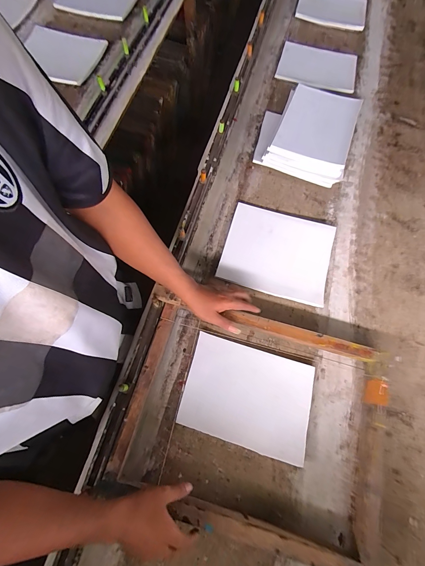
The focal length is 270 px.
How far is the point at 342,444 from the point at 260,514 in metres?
0.214

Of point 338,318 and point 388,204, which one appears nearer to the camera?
point 338,318

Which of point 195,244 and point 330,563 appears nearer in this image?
point 330,563

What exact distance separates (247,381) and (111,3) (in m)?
1.313

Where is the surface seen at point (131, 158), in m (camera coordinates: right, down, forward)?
(-0.354, -0.551, 1.198)

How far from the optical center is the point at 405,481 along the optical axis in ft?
1.810

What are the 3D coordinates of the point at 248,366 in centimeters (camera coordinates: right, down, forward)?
(8.3, 18.8, 62.1)

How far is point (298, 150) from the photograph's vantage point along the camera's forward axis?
0.736m

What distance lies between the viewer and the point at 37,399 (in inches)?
13.90

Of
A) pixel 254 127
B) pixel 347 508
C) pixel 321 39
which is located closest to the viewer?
pixel 347 508

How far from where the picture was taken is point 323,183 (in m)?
0.773

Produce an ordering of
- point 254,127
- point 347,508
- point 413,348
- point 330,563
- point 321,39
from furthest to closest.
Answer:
point 321,39 → point 254,127 → point 413,348 → point 347,508 → point 330,563

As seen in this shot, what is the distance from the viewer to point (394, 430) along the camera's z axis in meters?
0.586

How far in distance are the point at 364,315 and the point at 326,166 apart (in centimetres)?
40.1

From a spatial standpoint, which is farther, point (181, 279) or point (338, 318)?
point (338, 318)

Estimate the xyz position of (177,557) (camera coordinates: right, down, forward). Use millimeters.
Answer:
(-63, 501, 509)

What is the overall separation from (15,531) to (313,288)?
66.4 centimetres

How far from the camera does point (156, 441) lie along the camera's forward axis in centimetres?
57.0

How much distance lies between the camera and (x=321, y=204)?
777 millimetres

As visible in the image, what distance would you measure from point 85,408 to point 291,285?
0.507 m

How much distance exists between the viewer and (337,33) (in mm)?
983

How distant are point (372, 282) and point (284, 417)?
0.402 meters

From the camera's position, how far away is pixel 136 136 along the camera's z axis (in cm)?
126.5
